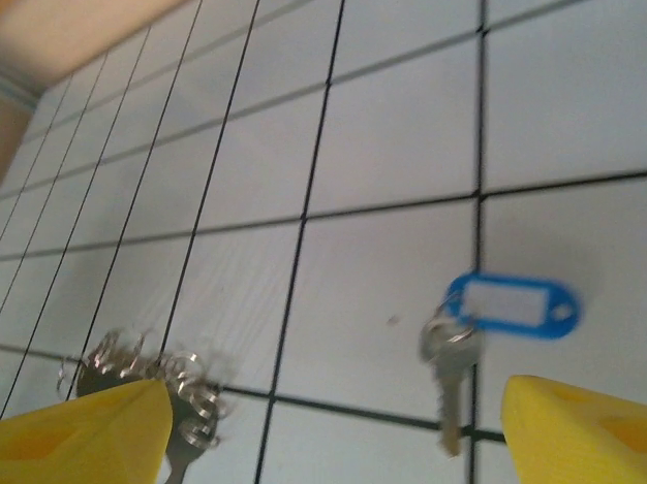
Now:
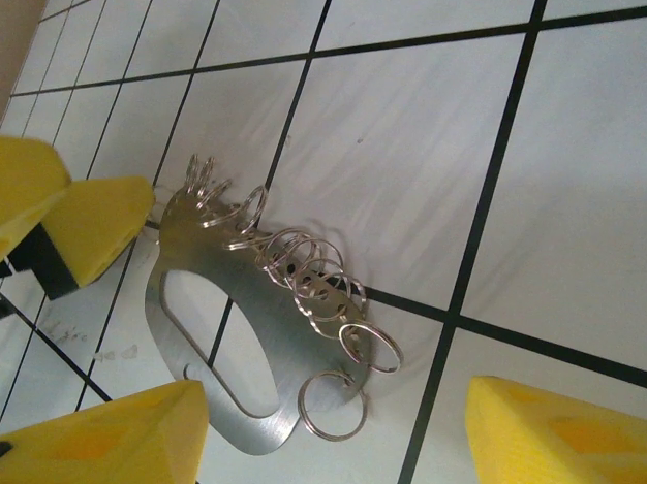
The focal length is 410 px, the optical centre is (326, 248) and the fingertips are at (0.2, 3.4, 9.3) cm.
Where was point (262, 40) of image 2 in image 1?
[169, 216]
